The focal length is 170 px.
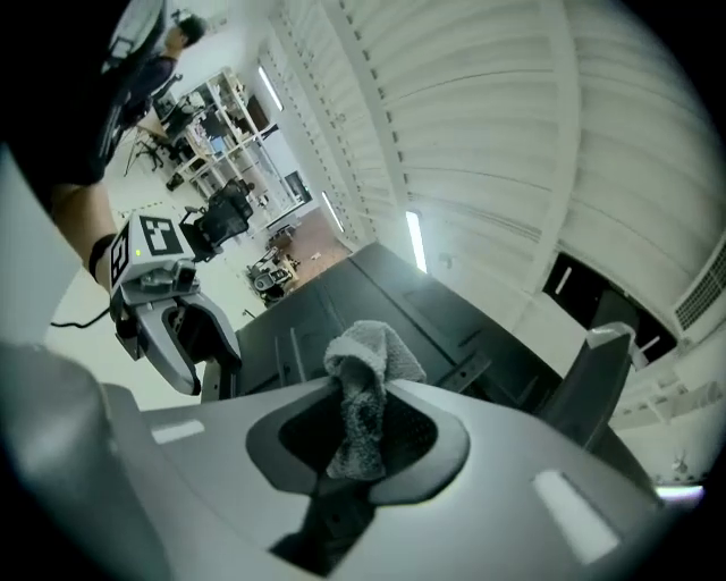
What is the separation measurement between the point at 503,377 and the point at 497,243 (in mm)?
1617

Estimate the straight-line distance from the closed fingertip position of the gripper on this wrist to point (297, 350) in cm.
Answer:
17.8

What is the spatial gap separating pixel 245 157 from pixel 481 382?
17.138 feet

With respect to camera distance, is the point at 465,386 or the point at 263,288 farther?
the point at 263,288

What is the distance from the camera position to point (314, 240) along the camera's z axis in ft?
16.610

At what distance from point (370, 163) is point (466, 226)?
173.3 centimetres

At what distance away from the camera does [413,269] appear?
1.444 feet

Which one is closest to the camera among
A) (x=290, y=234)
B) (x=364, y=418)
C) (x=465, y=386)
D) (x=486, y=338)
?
(x=364, y=418)

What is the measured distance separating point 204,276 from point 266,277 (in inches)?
56.25

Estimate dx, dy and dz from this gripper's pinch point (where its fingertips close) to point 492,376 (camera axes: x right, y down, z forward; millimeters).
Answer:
(202, 76, 101)

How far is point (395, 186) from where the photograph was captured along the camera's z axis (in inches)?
75.45

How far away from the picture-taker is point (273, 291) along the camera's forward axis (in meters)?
3.624

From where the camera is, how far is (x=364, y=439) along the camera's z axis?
0.079m

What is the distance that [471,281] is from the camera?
1.947m

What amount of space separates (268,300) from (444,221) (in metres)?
3.649

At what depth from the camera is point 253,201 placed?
3.502 meters

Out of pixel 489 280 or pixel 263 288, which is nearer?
pixel 489 280

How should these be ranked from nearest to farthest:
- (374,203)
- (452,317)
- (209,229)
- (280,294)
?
(452,317) < (209,229) < (374,203) < (280,294)

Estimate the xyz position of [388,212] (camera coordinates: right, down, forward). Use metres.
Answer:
(0.413, -1.328, 2.741)

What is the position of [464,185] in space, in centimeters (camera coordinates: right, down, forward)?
(90.2, -94.9, 126.8)

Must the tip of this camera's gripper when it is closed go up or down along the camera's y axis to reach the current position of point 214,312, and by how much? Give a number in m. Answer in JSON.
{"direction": "up", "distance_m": 0.026}

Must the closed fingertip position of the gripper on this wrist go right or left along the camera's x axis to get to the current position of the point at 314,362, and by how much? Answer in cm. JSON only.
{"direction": "left", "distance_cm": 6.3}

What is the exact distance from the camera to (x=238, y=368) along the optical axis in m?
0.157

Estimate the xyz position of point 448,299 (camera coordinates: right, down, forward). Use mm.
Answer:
(179, 17, 342)

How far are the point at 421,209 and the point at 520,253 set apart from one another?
50.04 inches

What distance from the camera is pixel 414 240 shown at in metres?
1.788

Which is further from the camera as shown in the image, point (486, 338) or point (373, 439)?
point (486, 338)
